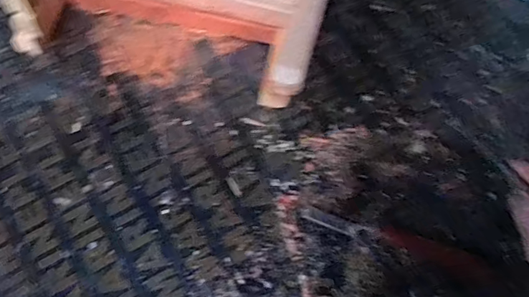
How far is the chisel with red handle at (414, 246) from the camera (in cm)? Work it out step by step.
Opposite edges: (308, 207), (495, 280)
Physical size: about 21.5 cm
Size in pixels = sqrt((495 - 308)^2 + (280 - 207)^2) = 201 px
Focal length: about 460 px
Distance from the camera = focal length * physical size / size in pixels = 460 * 21.5 / 201 = 49.2 cm
